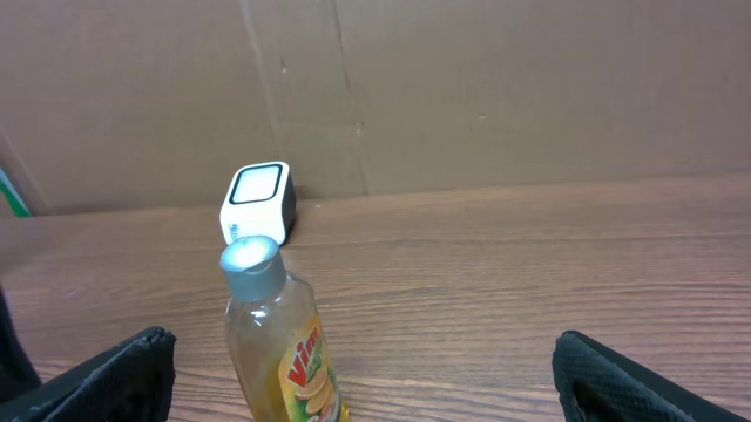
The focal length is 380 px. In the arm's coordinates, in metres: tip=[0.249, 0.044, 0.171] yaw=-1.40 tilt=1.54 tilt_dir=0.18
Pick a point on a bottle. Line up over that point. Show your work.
Bottle: at (275, 332)
Spot straight below the gripper: below the picture
Gap right in the picture ~ -0.063 m
Gap up in the picture ~ 0.083 m
Picture right, in the arm's axes = (cos(yaw), sin(yaw)) = (cos(-1.40), sin(-1.40)) = (0.170, -0.985)
Picture up, in the arm's axes = (-sin(yaw), cos(yaw)) = (0.985, 0.170)
Move = gap right * picture right + gap up * picture up = -0.063 * (0.170, -0.985) + 0.083 * (0.985, 0.170) = (0.071, 0.076) m
New position = tip + move = (0.249, 0.044) + (0.071, 0.076) = (0.320, 0.120) m
Distance to move = sqrt(0.071**2 + 0.076**2) = 0.104 m
Lined up before the move (within 0.02 m)? 0.104 >= 0.02, so no
